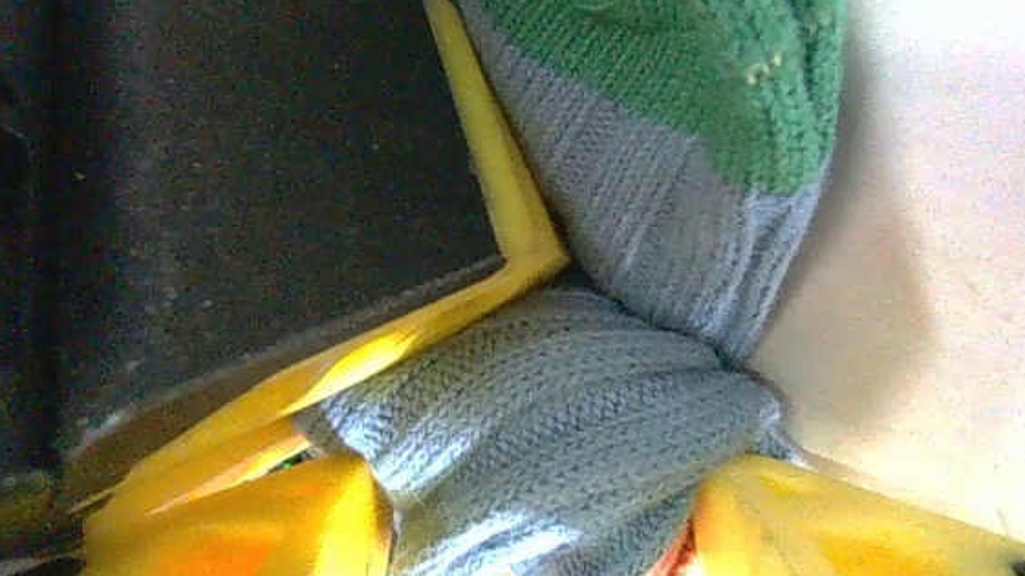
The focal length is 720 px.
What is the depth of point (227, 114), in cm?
5.1
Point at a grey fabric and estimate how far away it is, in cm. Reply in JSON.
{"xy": [562, 428], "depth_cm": 7.1}
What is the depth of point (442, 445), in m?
0.07
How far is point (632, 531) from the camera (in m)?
0.08
